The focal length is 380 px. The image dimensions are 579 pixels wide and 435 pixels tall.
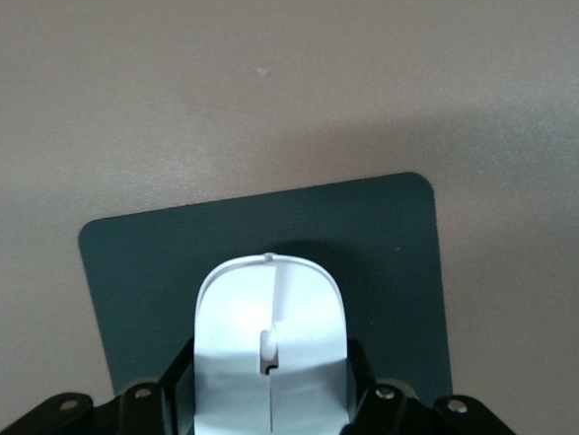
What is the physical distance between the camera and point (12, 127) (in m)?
0.18

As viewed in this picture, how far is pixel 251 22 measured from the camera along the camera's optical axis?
0.534 ft

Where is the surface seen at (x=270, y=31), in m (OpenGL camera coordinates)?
(-0.008, 0.079, -0.163)

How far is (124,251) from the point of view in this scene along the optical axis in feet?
0.59

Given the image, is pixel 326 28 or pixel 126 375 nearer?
pixel 326 28

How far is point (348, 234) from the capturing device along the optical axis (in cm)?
17.0

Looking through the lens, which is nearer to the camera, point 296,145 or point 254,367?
point 254,367

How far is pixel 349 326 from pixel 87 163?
14.1 cm

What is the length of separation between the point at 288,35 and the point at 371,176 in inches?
2.73

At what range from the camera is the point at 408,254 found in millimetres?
169

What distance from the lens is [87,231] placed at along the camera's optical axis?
179 millimetres

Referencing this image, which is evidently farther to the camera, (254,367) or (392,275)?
(392,275)

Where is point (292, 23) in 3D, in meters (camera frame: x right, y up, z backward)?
(0.001, 0.081, -0.161)

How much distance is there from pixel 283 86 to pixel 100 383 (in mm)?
168

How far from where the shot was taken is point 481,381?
17.5cm

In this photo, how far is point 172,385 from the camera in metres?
0.12

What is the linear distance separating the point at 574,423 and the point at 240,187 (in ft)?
0.63

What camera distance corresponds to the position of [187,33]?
0.542 feet

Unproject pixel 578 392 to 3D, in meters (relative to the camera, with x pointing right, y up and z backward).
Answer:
(0.135, -0.081, -0.172)

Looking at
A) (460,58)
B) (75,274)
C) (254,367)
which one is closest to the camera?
(254,367)

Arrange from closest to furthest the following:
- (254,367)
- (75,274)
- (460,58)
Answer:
(254,367)
(460,58)
(75,274)

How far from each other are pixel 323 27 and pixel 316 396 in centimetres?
14.6

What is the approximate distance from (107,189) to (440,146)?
150mm
